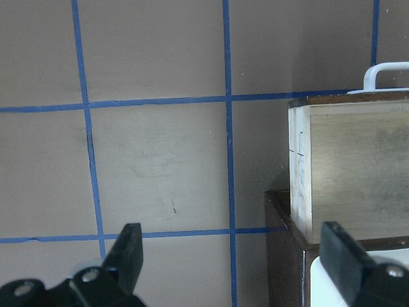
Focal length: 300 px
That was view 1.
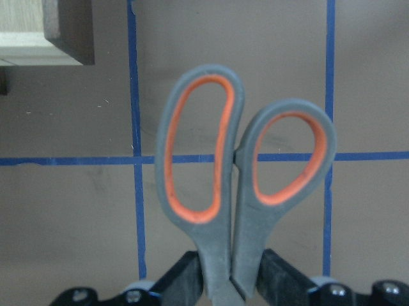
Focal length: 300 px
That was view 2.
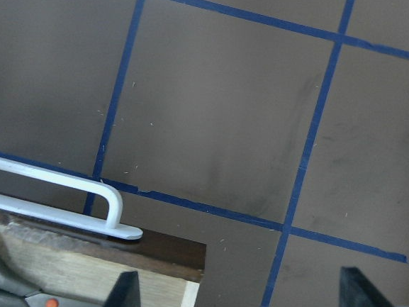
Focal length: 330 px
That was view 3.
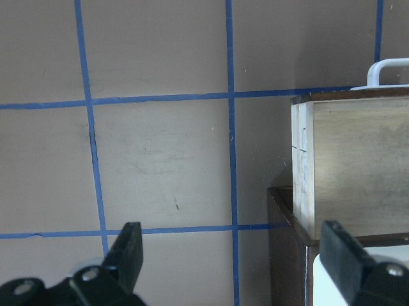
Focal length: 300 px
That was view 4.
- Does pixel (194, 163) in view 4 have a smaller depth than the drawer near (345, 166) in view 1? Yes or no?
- No.
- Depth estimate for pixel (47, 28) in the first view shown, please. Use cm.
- 47.3 cm.
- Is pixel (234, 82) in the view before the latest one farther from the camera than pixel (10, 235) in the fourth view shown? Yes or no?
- No.
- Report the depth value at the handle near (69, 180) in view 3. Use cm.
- 25.5 cm.
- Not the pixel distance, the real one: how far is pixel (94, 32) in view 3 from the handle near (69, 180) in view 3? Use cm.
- 22.1 cm.
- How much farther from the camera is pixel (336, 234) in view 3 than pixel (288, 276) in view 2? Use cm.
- 27.9 cm.
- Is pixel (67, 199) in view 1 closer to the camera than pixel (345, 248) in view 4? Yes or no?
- No.
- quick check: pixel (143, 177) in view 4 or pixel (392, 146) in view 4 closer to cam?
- Pixel (392, 146) in view 4.
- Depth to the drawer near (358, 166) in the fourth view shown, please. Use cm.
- 38.7 cm.
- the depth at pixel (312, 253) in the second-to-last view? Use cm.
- 40.0 cm.
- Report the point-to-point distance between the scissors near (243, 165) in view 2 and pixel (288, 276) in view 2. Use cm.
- 4.8 cm.
